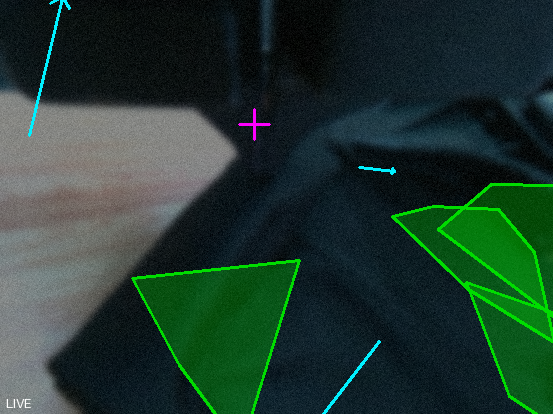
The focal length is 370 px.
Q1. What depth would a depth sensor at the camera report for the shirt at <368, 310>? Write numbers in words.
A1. One hundred eighty-nine millimetres

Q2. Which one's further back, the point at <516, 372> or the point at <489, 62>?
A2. The point at <516, 372>

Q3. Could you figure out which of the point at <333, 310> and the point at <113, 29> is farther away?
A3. The point at <333, 310>

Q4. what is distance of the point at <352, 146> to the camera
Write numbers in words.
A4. Two hundred eighteen millimetres

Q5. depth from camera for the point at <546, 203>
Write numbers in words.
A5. One hundred fifty-six millimetres

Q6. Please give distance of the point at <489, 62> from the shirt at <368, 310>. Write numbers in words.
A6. One hundred seventy-one millimetres

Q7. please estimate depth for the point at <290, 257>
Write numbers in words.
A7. One hundred eighty-six millimetres

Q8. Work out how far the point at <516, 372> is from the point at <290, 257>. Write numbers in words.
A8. One hundred forty-seven millimetres

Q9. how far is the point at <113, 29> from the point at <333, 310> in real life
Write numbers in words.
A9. One hundred seventy-two millimetres

